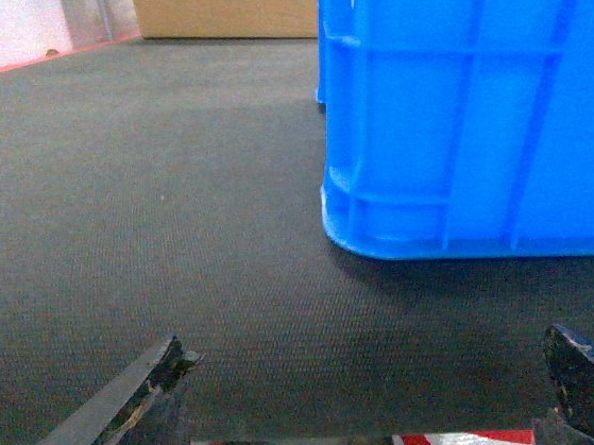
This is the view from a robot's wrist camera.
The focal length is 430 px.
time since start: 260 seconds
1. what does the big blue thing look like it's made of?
looks like plastic
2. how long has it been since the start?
it's been 260 seconds since the start.
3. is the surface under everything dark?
yes, it's a dark grey surface.
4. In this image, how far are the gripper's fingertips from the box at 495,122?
around 113 mm
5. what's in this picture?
a close-up, low view of a dark grey surface with a bright blue ribbed bin or crate on the right, a brown box-like thing at the back, and dark gripper tips at the bottom edges.
